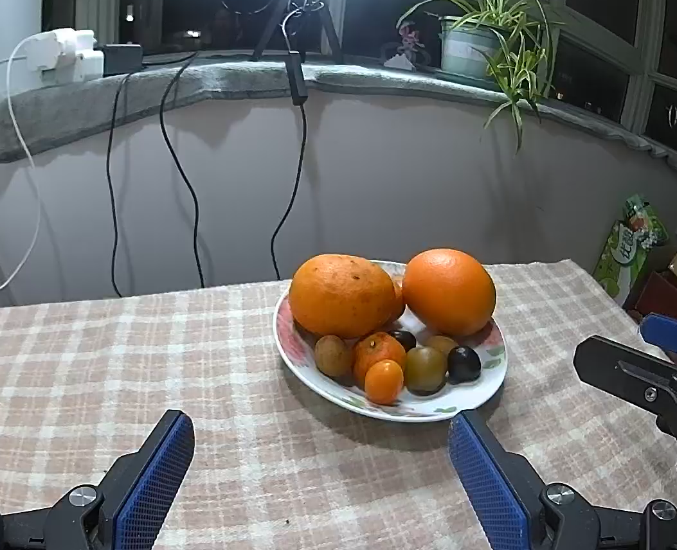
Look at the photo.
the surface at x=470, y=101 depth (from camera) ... 51.1 cm
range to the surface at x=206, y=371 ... 27.2 cm
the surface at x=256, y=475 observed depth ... 20.6 cm
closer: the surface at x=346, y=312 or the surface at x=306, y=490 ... The surface at x=306, y=490
